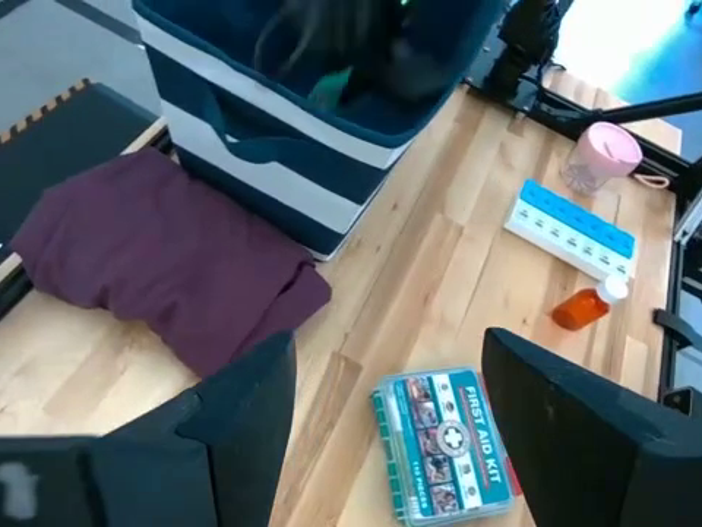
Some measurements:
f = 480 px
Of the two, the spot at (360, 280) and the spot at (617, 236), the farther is the spot at (617, 236).
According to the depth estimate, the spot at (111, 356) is 0.48 m from the camera.
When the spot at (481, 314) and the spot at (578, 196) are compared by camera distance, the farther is the spot at (578, 196).
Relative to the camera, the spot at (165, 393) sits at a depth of 0.48 m.
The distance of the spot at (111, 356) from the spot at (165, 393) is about 0.07 m.
